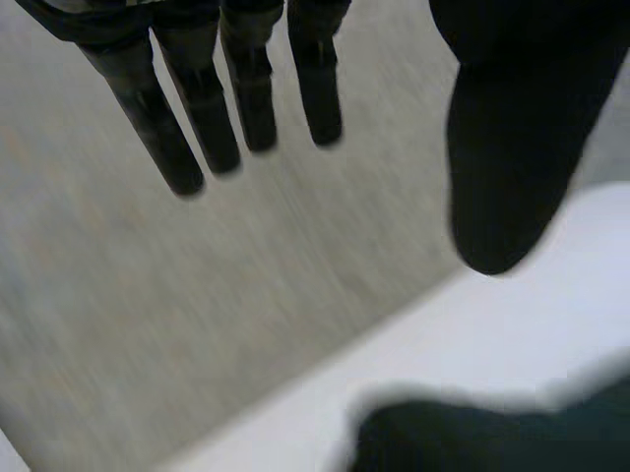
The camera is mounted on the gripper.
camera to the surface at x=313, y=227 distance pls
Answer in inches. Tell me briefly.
28.2 inches or so.

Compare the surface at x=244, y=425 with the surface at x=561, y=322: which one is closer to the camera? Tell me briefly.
The nearer one is the surface at x=561, y=322.

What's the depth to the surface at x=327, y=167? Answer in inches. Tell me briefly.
28.3 inches.

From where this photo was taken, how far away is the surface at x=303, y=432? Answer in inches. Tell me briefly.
It's roughly 22.5 inches from the lens.

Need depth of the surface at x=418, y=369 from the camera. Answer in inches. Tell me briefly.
The depth is 22.6 inches.

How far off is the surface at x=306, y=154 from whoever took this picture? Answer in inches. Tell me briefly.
Close to 27.9 inches.

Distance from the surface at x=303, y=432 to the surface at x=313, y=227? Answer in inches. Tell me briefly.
Around 13.4 inches, point to point.

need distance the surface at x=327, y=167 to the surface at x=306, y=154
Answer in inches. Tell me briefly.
Approximately 1.8 inches.

